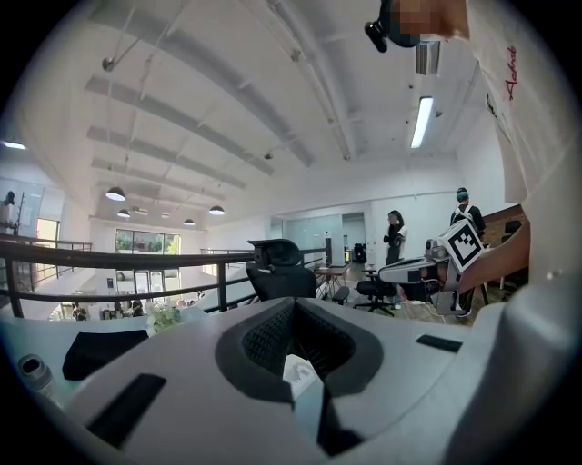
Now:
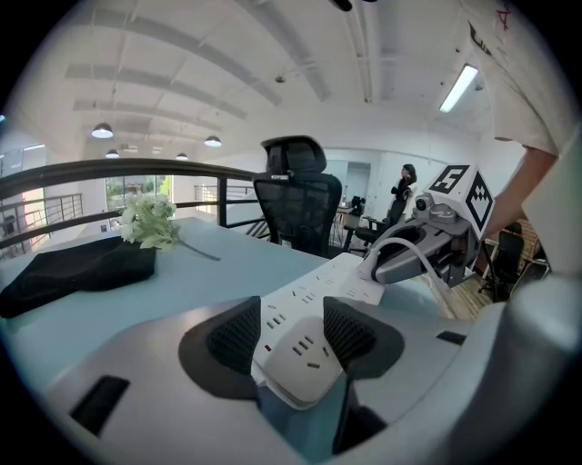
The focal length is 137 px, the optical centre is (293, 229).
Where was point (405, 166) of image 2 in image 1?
[391, 213]
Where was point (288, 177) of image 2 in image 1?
[270, 271]
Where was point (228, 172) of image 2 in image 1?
[226, 258]
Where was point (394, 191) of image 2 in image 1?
[386, 239]
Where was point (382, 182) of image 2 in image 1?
[376, 228]
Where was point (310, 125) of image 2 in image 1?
[301, 191]
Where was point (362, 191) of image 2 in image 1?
[362, 237]
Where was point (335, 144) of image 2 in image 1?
[325, 204]
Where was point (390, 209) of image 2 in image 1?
[387, 257]
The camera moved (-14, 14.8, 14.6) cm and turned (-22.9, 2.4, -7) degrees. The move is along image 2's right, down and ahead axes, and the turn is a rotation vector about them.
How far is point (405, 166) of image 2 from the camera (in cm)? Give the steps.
Same point in image 1: (391, 213)
Lens distortion: too large to triangulate
Estimated depth ≈ 162.1 cm
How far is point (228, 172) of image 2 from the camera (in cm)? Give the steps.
Same point in image 1: (226, 258)
Lens distortion: too large to triangulate
Estimated depth ≈ 83.7 cm
